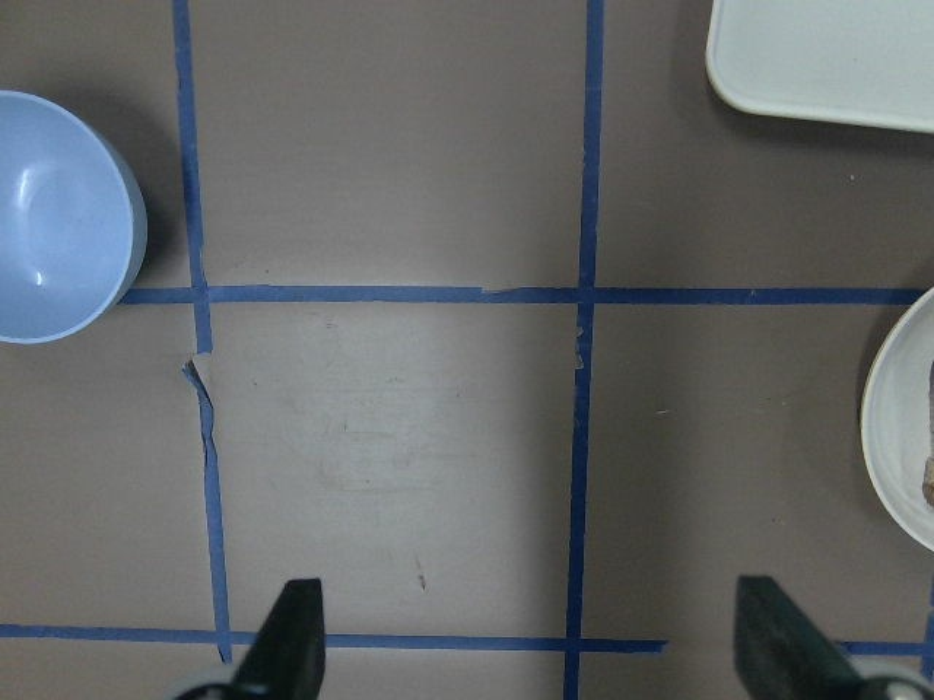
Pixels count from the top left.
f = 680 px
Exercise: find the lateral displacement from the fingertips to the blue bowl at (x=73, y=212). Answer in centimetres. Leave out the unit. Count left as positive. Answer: +25.7
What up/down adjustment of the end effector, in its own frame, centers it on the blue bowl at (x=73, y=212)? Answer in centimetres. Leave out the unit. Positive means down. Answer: -11.4
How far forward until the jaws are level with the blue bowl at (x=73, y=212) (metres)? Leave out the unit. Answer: 0.265
